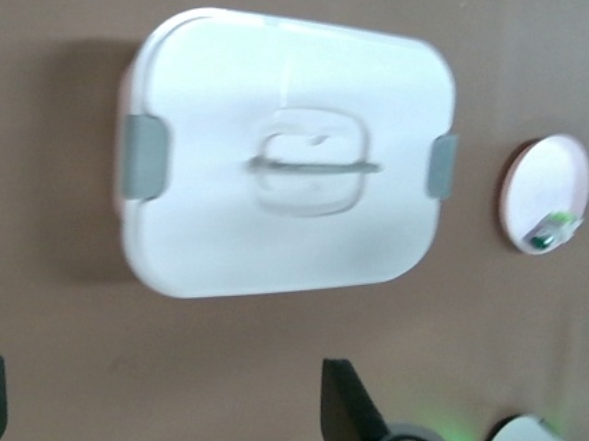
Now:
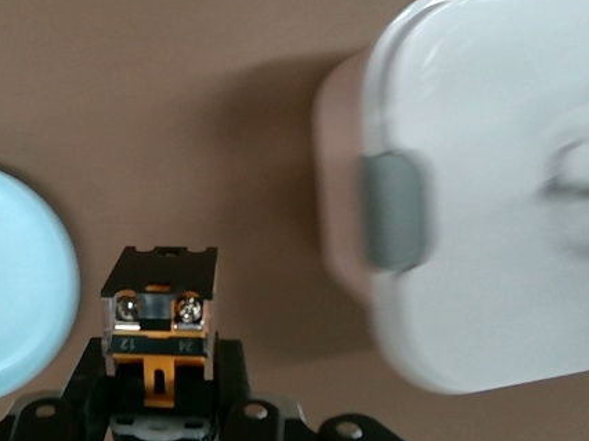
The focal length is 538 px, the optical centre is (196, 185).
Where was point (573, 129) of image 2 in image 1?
[276, 123]
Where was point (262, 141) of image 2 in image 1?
[77, 100]
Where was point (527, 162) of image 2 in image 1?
[242, 140]
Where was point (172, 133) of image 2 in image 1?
[2, 79]
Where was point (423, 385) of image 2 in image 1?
[152, 286]
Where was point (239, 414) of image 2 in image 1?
on the gripper
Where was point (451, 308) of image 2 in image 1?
[176, 233]
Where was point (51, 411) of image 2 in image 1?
on the gripper
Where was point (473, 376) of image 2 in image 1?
[186, 283]
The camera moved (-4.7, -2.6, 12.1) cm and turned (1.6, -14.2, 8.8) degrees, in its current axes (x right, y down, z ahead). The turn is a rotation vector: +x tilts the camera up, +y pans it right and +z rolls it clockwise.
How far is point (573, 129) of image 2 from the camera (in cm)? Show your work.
Match in image 1: (276, 123)
Lens distortion: small
Corrected for the turn = (276, 123) rotated by (-1.6, 14.2, -8.8) degrees = (409, 111)
Shift in x = 409 - 573 = -164 px
Pixels from centre = 409 - 196 = 213 px
Depth = (focal length × move right - pixels from centre × move ahead) / shift = (538 × (-4.7) - 213 × 12.1) / (-164) = (-2528.6 - 2577.3) / (-164) = -5105.9 / (-164) = 31.1 cm
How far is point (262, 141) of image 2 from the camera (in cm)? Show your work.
Match in image 1: (77, 100)
Lens distortion: small
Corrected for the turn = (77, 100) rotated by (-1.6, 14.2, -8.8) degrees = (202, 126)
Shift in x = 202 - 262 = -60 px
Pixels from centre = 202 - 196 = 6 px
Depth = (focal length × move right - pixels from centre × move ahead) / shift = (538 × (-4.7) - 6 × 12.1) / (-60) = (-2528.6 - 72.6) / (-60) = -2601.2 / (-60) = 43.4 cm
